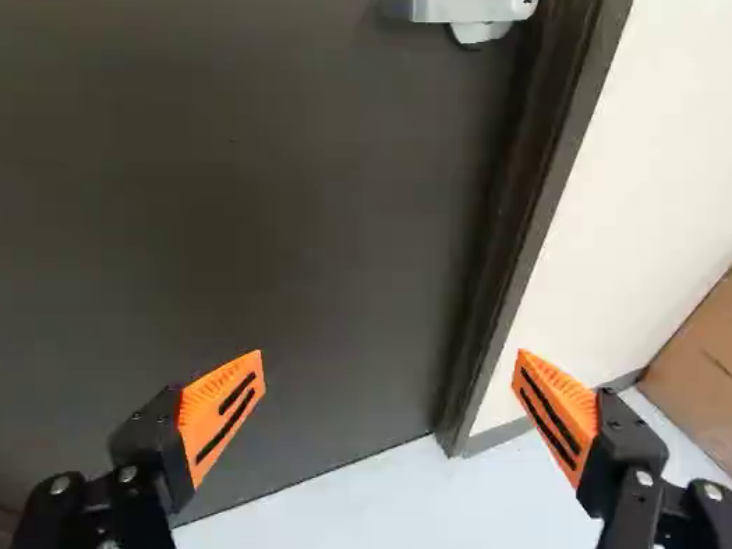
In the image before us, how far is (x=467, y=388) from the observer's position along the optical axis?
2.325 feet

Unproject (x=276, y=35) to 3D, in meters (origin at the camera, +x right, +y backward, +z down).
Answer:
(-0.081, -0.318, -0.220)

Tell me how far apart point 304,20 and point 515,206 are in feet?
1.108

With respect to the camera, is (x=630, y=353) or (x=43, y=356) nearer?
(x=43, y=356)

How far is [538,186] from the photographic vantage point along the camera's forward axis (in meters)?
0.421

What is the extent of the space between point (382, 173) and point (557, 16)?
243 mm

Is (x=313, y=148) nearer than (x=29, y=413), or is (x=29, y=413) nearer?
(x=313, y=148)

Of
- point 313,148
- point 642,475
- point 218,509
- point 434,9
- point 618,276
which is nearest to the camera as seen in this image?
point 642,475

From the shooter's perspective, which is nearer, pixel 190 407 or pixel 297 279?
pixel 190 407

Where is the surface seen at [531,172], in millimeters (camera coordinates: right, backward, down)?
(214, -424, -132)

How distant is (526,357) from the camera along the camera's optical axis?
0.550 feet

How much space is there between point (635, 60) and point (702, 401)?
1.048m

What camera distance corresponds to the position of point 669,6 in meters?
0.337

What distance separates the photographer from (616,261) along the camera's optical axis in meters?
0.594

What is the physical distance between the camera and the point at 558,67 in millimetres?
358

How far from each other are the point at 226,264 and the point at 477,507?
78.6 cm

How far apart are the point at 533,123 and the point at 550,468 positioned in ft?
2.791

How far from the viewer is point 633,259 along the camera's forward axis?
2.006ft

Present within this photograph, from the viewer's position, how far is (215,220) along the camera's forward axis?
0.400 meters

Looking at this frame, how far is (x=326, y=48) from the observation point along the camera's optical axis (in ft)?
1.100

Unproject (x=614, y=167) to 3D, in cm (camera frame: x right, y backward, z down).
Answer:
(34.7, -45.2, -14.9)

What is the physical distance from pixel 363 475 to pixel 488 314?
53.8 centimetres

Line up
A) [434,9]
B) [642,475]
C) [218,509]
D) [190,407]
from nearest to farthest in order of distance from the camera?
1. [642,475]
2. [190,407]
3. [434,9]
4. [218,509]
